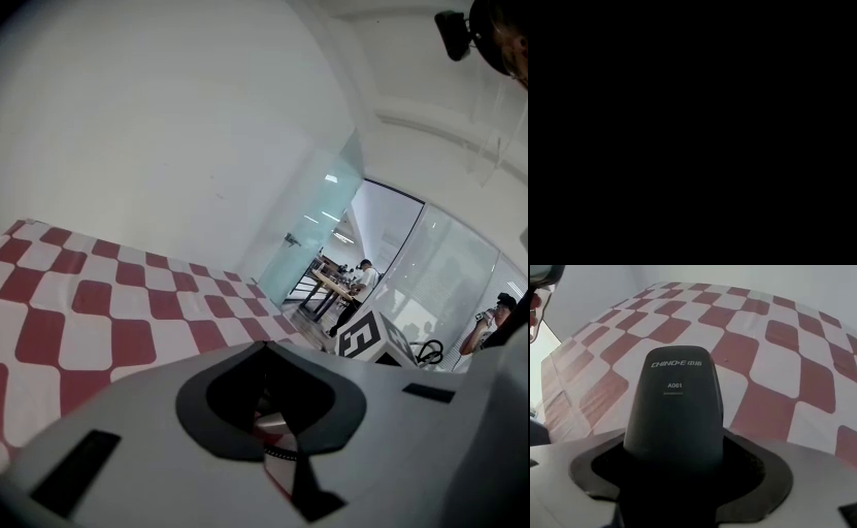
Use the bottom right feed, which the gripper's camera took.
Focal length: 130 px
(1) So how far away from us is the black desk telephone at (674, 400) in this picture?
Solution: 83 millimetres
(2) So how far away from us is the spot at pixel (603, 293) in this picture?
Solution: 774 millimetres
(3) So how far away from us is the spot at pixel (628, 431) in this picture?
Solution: 84 millimetres
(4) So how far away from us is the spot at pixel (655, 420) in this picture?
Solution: 82 millimetres
